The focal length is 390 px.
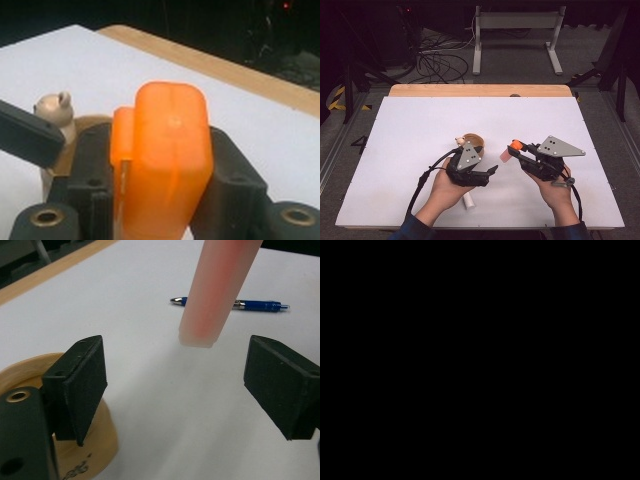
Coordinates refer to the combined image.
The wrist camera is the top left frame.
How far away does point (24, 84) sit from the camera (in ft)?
1.59

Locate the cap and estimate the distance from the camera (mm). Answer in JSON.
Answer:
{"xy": [162, 157], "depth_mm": 80}

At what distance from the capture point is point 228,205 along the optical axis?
3.01 inches

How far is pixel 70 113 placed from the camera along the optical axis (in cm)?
25.2

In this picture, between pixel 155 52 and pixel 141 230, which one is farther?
pixel 155 52

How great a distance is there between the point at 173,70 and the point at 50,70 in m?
0.17

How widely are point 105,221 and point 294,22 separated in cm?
224.3

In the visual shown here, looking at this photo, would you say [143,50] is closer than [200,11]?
Yes

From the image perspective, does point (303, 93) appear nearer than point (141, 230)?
No

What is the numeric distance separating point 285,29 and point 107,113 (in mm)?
1922

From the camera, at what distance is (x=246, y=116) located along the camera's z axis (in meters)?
0.45

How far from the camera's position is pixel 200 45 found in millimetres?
1686

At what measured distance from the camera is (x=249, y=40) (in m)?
1.87

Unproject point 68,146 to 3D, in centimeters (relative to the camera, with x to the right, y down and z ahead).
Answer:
(-6.2, 1.8, 25.4)

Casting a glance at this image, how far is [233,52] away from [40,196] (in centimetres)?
146.6

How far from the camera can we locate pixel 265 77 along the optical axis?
575mm

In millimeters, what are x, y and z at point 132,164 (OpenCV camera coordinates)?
(-6, 10, 83)

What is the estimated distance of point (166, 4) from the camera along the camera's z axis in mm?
1592
